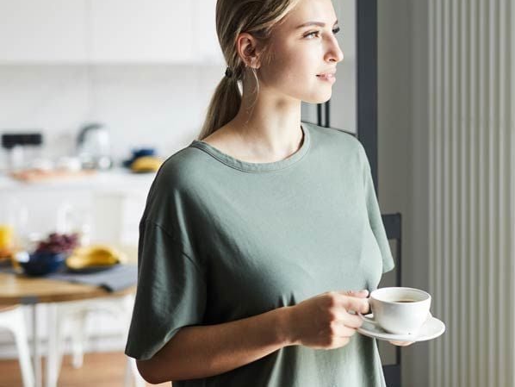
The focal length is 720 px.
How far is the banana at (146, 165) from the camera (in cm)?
438.1
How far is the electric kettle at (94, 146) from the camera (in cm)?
462.5
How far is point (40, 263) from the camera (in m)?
2.62
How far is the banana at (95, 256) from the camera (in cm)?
269.5
